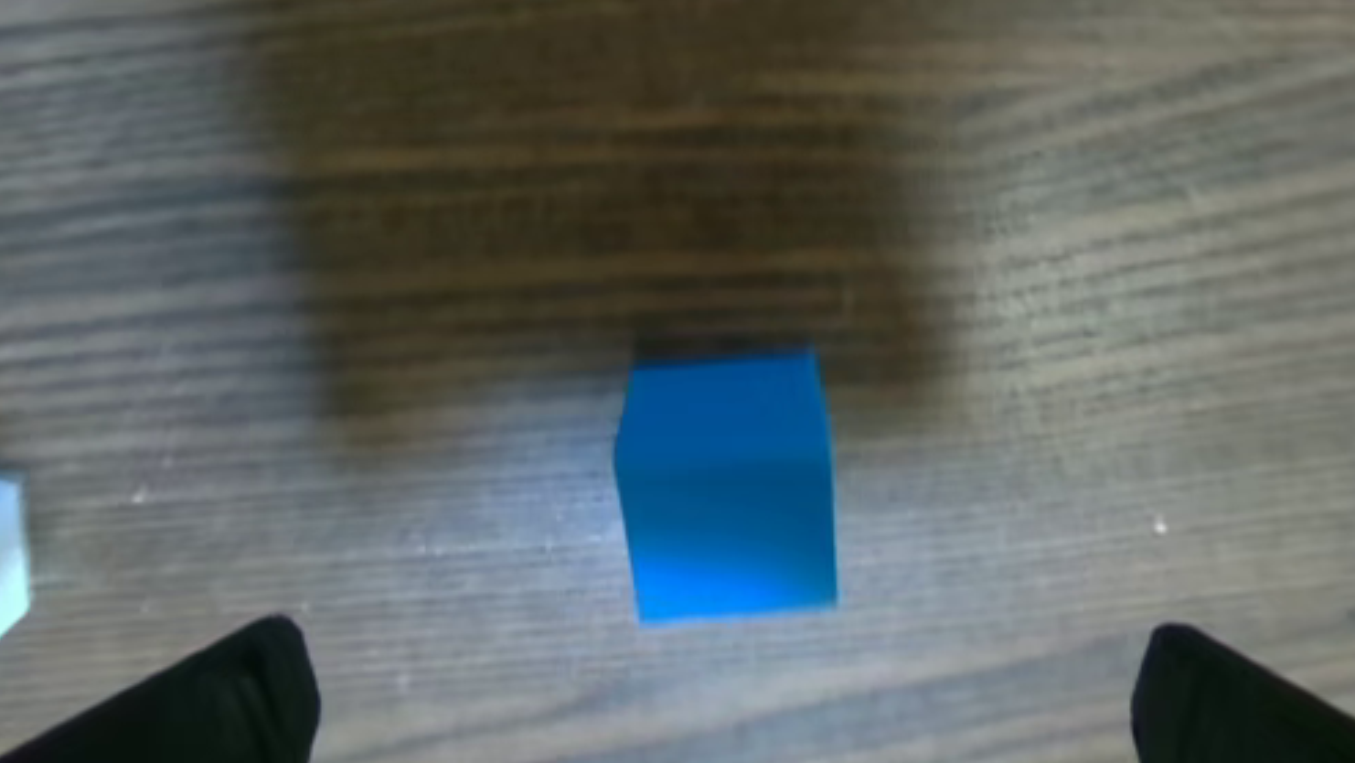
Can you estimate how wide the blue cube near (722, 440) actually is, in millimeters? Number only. 25
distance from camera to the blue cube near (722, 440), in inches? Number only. 4.2
